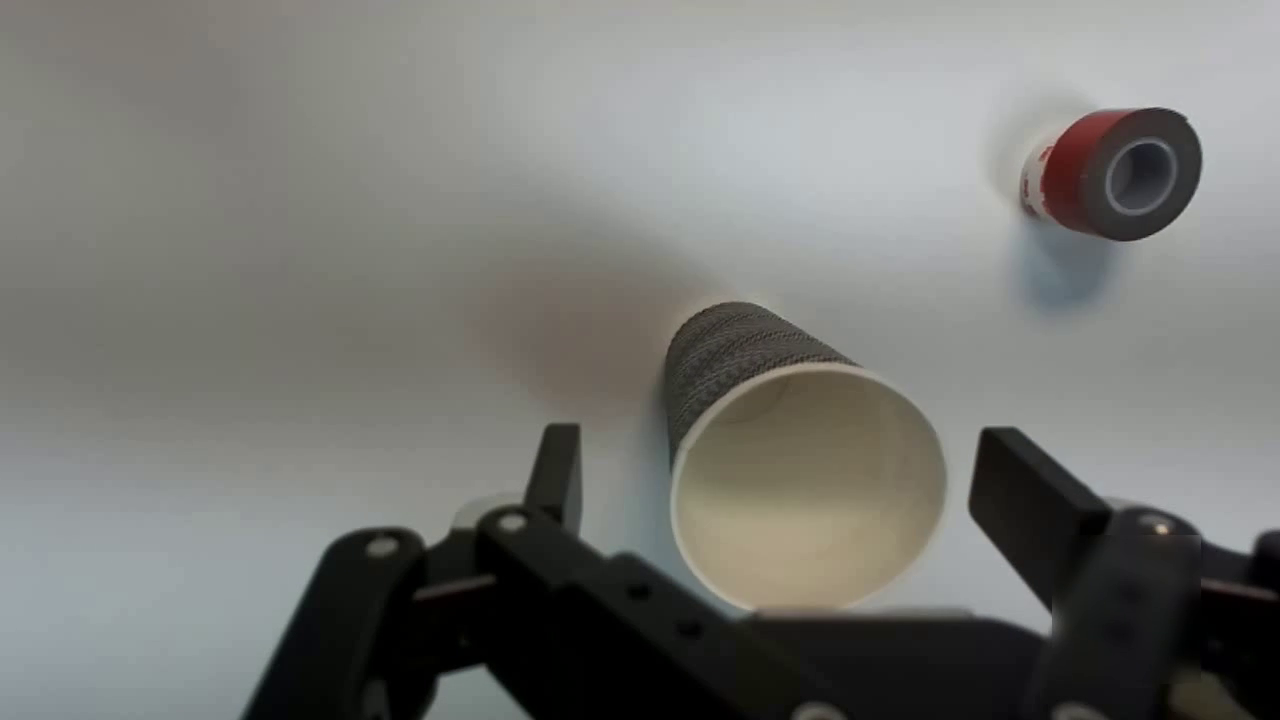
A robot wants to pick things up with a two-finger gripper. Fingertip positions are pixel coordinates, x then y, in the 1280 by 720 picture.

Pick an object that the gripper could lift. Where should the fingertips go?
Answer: [[1069, 256], [1119, 81]]

